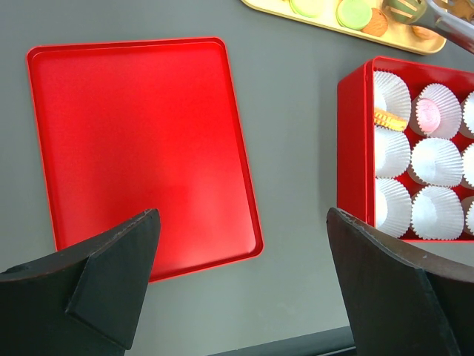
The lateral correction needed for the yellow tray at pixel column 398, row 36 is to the right.
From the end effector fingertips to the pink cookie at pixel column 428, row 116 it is 329 millimetres.
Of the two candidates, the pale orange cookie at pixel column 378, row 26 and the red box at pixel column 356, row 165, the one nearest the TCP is the red box.
